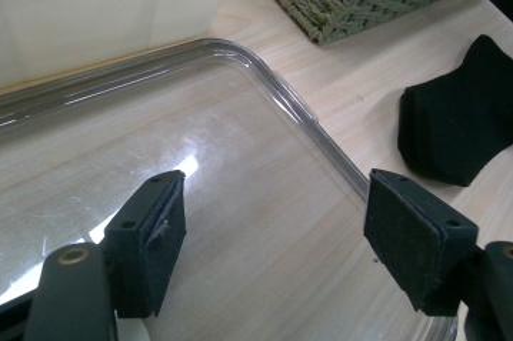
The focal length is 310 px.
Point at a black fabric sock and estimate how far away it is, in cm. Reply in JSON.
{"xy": [465, 117], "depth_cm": 24.9}
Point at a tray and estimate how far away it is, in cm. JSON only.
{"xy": [57, 146], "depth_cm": 12.6}
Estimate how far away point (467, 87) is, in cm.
27.4
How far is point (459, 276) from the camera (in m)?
0.069
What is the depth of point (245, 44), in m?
0.198
